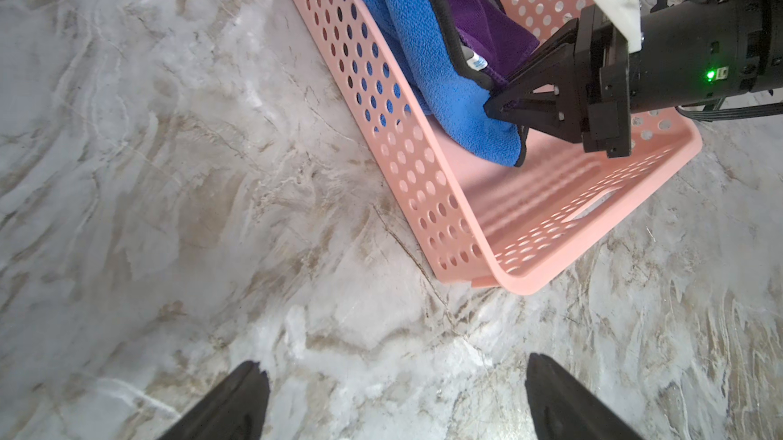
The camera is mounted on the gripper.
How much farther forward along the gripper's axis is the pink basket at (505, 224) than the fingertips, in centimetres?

16.2

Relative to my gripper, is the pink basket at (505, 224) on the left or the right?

right

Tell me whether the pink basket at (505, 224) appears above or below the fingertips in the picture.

above

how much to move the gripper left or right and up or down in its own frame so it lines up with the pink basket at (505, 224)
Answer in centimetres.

9.4 to the right and 4.7 down

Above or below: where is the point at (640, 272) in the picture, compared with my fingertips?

above

